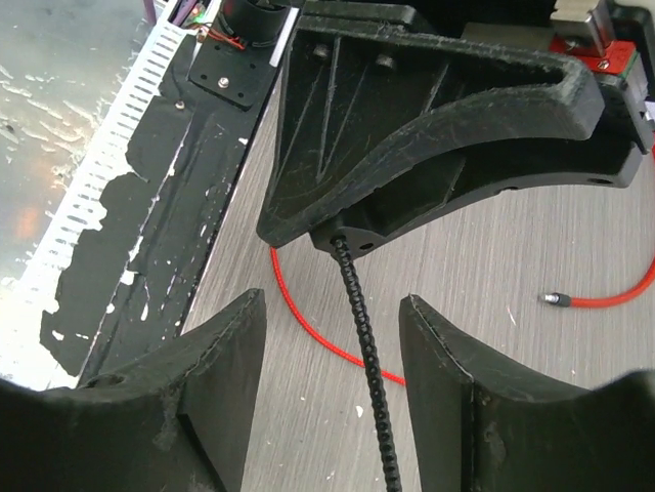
### Distance of pixel <536, 219> from the lens? A rough figure will do. Write numbers in words.
Six hundred fourteen millimetres

### Distance of pixel <431, 345> from the lens? A rough figure will do. Write numbers in words.
Ninety-three millimetres

### Distance of pixel <600, 72> from the lens? A rough figure will do. Write numbers in words.
One hundred seven millimetres

